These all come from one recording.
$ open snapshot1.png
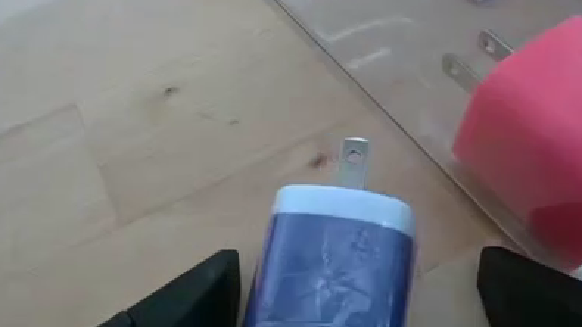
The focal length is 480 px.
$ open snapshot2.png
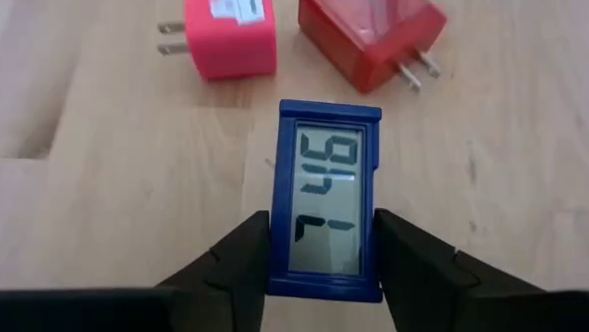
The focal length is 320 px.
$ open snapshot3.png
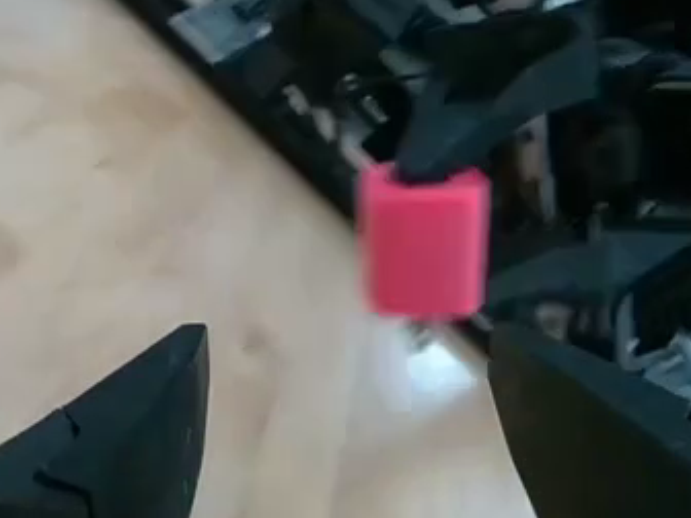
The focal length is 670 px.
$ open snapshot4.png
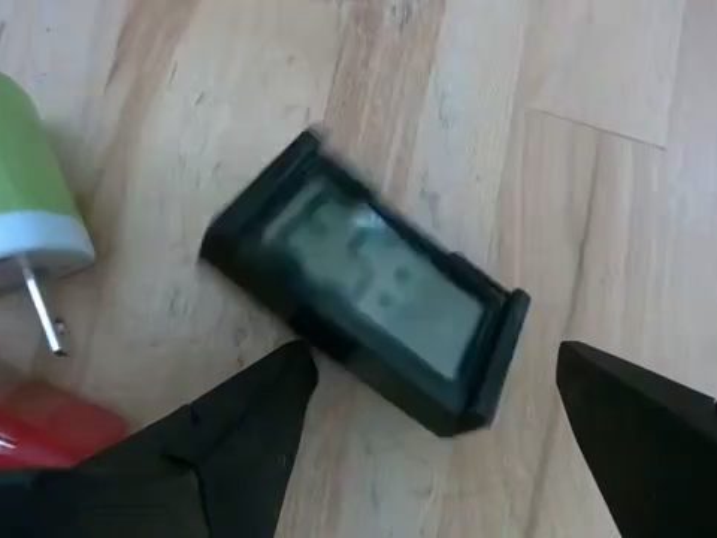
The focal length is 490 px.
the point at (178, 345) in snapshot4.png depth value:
103 mm
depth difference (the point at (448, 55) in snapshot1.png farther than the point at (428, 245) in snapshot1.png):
21 mm
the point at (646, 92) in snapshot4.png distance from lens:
118 mm
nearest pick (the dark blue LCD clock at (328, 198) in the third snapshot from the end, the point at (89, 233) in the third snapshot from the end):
The dark blue LCD clock at (328, 198) in the third snapshot from the end
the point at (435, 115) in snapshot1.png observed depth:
116 mm
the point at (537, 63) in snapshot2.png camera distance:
170 mm
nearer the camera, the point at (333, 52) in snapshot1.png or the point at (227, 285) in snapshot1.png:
The point at (227, 285) in snapshot1.png
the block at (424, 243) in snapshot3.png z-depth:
190 mm
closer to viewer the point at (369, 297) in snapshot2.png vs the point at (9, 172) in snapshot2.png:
The point at (369, 297) in snapshot2.png
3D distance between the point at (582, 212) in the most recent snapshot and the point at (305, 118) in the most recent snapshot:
69 mm
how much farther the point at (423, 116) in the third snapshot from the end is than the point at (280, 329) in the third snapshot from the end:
31 mm
